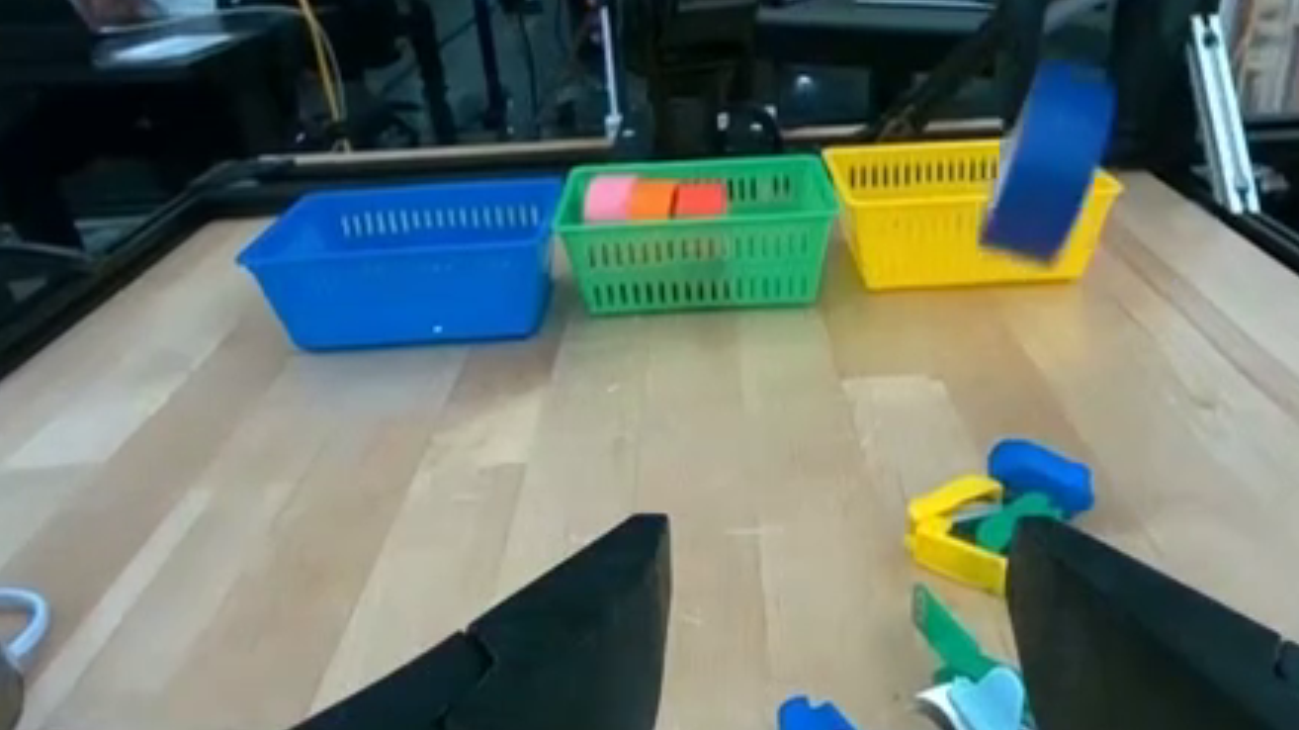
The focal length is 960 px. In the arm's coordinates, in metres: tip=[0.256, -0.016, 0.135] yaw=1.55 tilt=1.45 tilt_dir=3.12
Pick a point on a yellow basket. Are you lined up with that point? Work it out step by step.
Yellow basket: pixel (911, 206)
Where the gripper would land, going straight down: below the image
Error right in the image ≈ 0.073 m
Error up in the image ≈ 0.413 m
Image right, in the arm's axes = (cos(yaw), sin(yaw)) = (cos(1.55), sin(1.55)) = (0.021, 1.000)
Image up, in the arm's axes = (-sin(yaw), cos(yaw)) = (-1.000, 0.021)
Move = error right × image right + error up × image up = 0.073 × (0.021, 1.000) + 0.413 × (-1.000, 0.021) = (-0.411, 0.082) m
Goal = tip + move = (0.256, -0.016) + (-0.411, 0.082) = (-0.155, 0.066) m
Distance to move = √((-0.411)² + 0.082²) = 0.419 m
Lined up (within 0.02 m)? 0.419 ≥ 0.02, so no
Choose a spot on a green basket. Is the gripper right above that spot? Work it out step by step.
Green basket: pixel (742, 259)
Where the gripper would land, going straight down: below the image
Error right in the image ≈ -0.016 m
Error up in the image ≈ 0.396 m
Image right, in the arm's axes = (cos(yaw), sin(yaw)) = (cos(1.55), sin(1.55)) = (0.021, 1.000)
Image up, in the arm's axes = (-sin(yaw), cos(yaw)) = (-1.000, 0.021)
Move = error right × image right + error up × image up = -0.016 × (0.021, 1.000) + 0.396 × (-1.000, 0.021) = (-0.396, -0.008) m
Goal = tip + move = (0.256, -0.016) + (-0.396, -0.008) = (-0.140, -0.024) m
Distance to move = √((-0.396)² + (-0.008)²) = 0.396 m
Lined up (within 0.02 m)? 0.396 ≥ 0.02, so no
